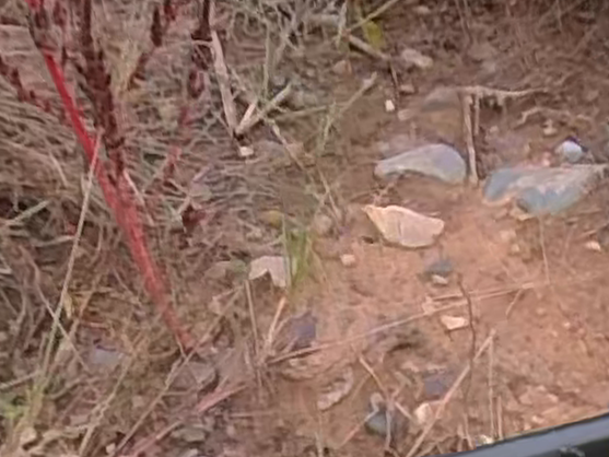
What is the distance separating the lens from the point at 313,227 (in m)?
0.86

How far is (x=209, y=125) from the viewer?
99.6 cm

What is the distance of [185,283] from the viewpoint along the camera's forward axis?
2.607ft

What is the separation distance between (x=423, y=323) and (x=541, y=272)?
0.13 metres

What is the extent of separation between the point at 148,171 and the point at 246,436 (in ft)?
1.02

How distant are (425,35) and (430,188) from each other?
0.31 m

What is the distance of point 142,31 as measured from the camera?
1141 millimetres

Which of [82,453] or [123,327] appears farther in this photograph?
[123,327]

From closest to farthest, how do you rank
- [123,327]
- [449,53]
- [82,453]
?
[82,453] → [123,327] → [449,53]

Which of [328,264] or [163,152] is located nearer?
[328,264]

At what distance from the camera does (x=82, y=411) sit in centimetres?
70.8

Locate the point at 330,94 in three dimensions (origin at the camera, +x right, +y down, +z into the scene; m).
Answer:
(0.031, -0.160, 1.037)

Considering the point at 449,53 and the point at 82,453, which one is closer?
the point at 82,453

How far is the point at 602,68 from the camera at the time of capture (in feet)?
3.48

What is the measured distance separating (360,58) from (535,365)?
492 millimetres

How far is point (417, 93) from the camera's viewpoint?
3.403 ft

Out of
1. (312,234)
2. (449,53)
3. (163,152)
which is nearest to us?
(312,234)

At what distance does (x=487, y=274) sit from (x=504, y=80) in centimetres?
36.5

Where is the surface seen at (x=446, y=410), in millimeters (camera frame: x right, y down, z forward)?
(115, 147, 695)

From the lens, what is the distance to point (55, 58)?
62.5cm

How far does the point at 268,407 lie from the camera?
2.316ft

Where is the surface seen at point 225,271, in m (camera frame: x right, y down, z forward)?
(-0.074, 0.041, 0.817)

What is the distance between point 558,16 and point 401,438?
0.65 m
